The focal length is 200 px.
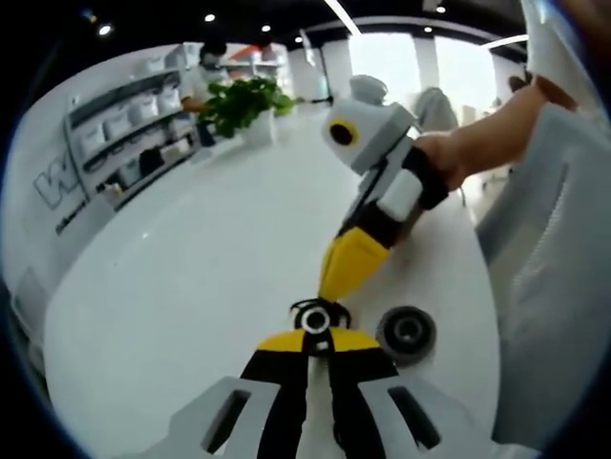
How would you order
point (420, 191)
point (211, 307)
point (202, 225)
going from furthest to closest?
point (202, 225), point (211, 307), point (420, 191)

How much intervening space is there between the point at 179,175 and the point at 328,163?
0.660 meters

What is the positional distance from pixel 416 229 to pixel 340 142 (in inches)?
5.00

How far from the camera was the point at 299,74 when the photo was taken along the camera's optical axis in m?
3.745

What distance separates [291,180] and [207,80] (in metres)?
1.388

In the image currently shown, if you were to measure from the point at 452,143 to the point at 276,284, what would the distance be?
219mm

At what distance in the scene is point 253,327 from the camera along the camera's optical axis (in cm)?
15.3

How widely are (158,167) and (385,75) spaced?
4840 millimetres

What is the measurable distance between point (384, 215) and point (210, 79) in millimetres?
1627

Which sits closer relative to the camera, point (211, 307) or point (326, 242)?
point (211, 307)

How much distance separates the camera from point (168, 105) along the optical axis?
4.621 ft

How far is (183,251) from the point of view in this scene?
0.256 meters

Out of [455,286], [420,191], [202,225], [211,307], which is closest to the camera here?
[420,191]

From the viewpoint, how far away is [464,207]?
222mm

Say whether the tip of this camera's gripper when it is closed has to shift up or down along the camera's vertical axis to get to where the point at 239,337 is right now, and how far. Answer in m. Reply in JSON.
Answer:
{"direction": "down", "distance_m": 0.027}

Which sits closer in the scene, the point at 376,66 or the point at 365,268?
the point at 365,268

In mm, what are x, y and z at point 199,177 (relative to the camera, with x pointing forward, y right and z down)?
(564, -364, -183)

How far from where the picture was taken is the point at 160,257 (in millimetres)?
258

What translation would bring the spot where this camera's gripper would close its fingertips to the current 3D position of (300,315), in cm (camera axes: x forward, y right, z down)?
(1.3, -1.1, -0.5)

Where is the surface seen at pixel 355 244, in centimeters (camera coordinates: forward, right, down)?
(11.8, 2.6, 0.6)

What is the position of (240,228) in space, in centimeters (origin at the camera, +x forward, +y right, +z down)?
(27.4, -10.1, -0.9)

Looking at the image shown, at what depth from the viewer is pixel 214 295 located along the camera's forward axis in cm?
18.5

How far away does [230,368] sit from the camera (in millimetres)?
124

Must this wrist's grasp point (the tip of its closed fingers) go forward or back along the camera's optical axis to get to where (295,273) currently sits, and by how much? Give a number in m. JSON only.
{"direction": "forward", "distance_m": 0.077}

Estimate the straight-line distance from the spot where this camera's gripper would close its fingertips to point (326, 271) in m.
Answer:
0.039

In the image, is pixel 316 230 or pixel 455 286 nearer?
pixel 455 286

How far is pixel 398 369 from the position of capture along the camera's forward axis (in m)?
0.106
